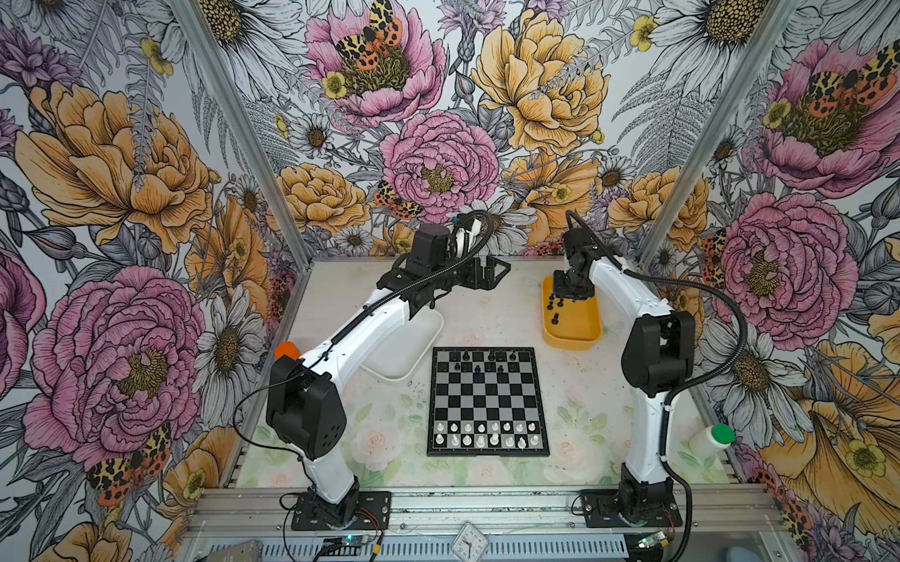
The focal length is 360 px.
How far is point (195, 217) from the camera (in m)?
0.765
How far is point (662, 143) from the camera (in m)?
0.983
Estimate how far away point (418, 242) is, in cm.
61.9
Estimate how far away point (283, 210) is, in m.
1.105
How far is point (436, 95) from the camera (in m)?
0.888
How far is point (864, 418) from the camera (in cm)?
59.9
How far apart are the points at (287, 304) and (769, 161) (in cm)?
136.0
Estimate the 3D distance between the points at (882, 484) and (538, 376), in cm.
60.7
